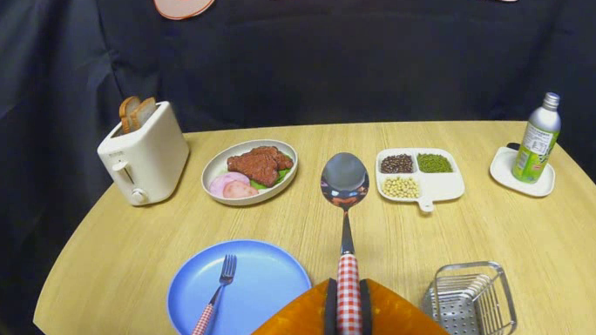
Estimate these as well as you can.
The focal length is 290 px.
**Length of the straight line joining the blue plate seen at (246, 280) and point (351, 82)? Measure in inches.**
23.8 in

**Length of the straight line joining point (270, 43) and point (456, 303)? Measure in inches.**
30.0 in

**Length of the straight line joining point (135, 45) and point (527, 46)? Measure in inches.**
47.6 in

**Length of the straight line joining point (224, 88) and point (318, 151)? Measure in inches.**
16.3 in

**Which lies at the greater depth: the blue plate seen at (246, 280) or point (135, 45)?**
point (135, 45)

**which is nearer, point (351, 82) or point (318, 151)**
point (318, 151)

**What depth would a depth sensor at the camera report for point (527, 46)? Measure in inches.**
20.0 in

